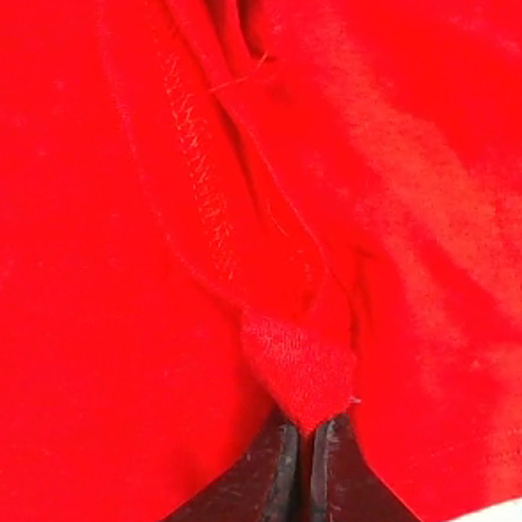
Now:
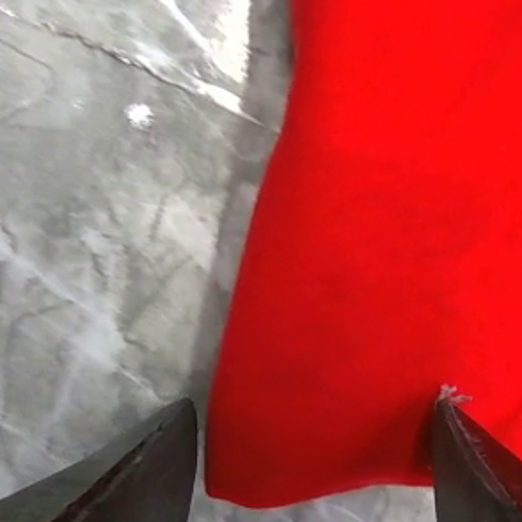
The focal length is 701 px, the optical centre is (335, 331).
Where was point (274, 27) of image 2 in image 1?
out of view
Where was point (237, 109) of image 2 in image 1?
out of view
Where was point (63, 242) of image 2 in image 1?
out of view
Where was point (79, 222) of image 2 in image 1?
out of view
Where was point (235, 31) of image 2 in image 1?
out of view
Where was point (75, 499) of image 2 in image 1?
on the gripper
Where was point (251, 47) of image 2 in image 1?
out of view
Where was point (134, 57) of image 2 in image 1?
out of view
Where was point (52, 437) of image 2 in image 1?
out of view
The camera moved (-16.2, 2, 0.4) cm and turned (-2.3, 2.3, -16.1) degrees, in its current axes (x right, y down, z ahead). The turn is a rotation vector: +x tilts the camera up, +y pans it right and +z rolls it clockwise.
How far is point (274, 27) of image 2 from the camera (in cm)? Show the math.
Match in image 1: out of view, so can't triangulate
Depth by eye ≈ 13.4 cm
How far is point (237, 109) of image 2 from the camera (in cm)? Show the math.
Match in image 1: out of view, so can't triangulate
Depth by eye ≈ 13.6 cm
